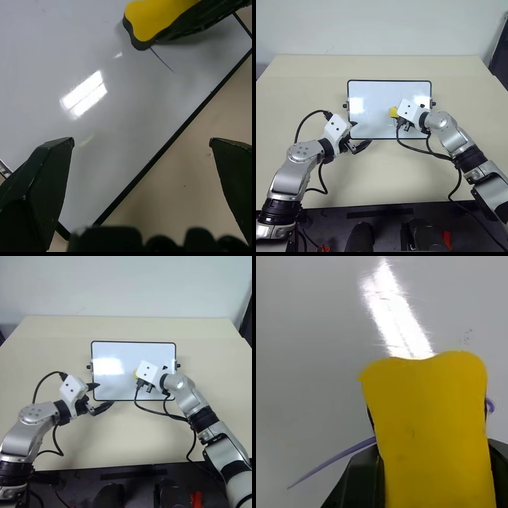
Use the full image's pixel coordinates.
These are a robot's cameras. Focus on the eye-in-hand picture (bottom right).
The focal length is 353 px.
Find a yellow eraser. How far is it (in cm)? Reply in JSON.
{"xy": [437, 478], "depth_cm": 7.9}
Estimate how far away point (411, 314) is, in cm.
12.7
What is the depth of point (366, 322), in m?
0.127
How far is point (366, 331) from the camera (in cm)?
12.6
